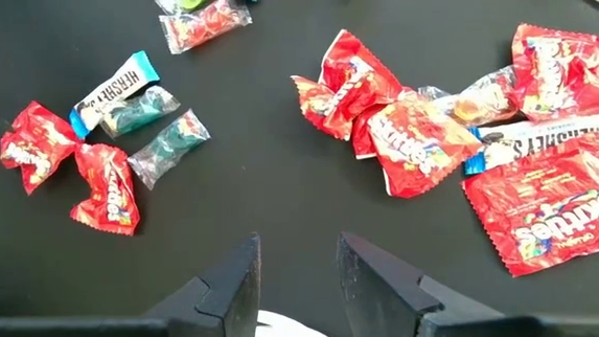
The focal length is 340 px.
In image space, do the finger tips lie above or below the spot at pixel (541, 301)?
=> Above.
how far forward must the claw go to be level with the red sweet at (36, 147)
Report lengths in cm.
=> 21.2 cm.
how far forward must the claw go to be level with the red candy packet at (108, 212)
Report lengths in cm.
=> 17.2 cm.
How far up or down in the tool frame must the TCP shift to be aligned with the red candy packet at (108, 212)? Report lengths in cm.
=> Down by 6.8 cm.
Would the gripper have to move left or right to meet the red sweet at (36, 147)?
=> Left.
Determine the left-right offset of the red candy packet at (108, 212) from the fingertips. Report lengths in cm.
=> Left by 15.4 cm.
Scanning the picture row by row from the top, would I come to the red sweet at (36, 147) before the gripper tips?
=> Yes.
